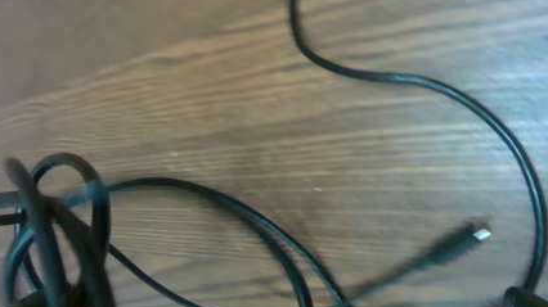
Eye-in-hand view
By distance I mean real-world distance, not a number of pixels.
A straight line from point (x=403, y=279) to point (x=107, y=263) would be 27.3 centimeters long.
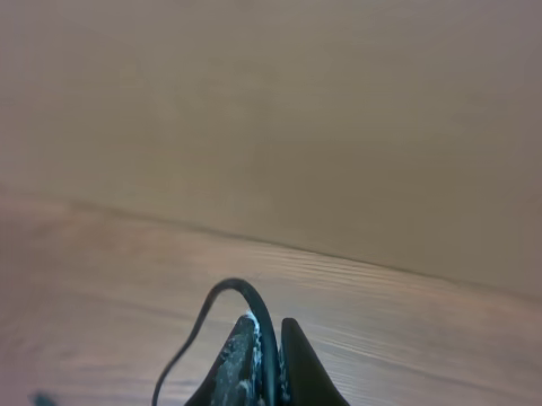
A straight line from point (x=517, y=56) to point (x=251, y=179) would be 36.3 centimeters long.
